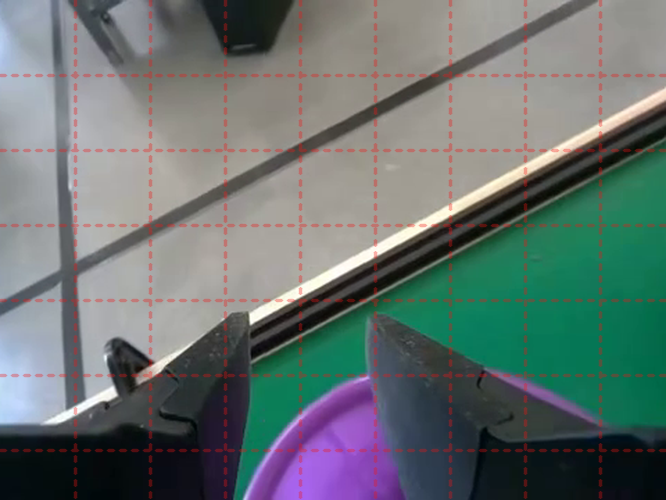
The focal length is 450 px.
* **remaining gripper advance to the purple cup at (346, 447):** 8 centimeters.
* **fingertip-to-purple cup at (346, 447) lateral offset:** Right: 3 centimeters.
